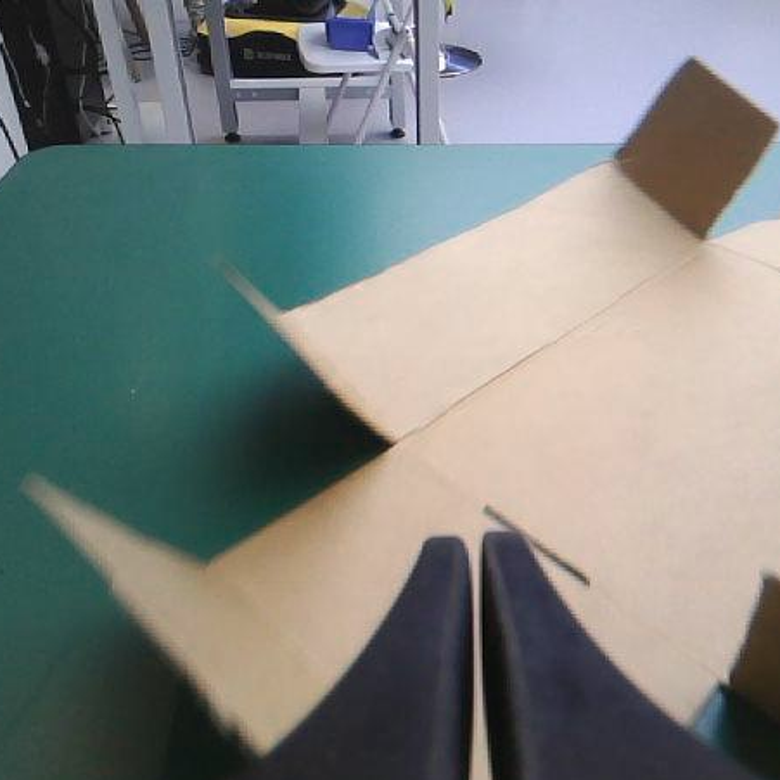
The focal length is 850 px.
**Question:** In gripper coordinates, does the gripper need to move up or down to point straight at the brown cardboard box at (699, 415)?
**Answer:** Down.

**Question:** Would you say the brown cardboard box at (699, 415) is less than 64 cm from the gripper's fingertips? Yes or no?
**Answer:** Yes.

